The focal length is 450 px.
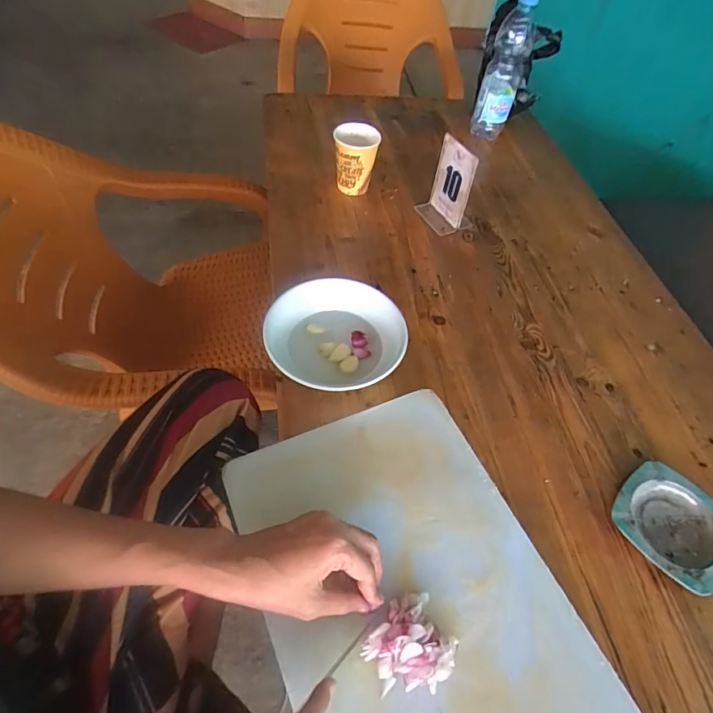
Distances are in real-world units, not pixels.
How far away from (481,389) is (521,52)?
613 mm

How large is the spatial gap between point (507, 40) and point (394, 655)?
2.945 feet

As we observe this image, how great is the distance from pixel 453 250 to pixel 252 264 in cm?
55.4

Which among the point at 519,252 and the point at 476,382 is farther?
the point at 519,252

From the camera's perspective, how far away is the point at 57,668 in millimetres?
377

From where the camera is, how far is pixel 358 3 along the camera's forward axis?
1.42 metres

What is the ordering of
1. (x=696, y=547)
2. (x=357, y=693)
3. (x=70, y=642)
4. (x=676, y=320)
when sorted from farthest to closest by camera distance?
(x=676, y=320), (x=696, y=547), (x=70, y=642), (x=357, y=693)

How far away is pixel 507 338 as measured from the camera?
0.59m

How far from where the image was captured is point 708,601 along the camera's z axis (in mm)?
414

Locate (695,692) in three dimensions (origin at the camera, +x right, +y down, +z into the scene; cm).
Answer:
(28.1, 27.9, 37.4)

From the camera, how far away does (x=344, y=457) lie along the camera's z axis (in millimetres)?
466

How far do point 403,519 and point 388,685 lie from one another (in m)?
0.13

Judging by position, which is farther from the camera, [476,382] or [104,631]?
[476,382]

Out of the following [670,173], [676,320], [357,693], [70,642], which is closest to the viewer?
[357,693]

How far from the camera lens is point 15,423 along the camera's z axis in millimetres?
1118

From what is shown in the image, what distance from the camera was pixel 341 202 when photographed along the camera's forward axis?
0.73 metres

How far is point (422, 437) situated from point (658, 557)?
24.4cm

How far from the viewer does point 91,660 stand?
38.6cm

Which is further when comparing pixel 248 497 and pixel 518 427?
pixel 518 427

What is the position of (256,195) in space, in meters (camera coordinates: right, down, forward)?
(-0.230, -0.370, 1.035)

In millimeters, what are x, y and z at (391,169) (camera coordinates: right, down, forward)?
(63, -331, 799)

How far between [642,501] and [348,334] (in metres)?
0.36

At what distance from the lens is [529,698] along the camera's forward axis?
0.35 meters
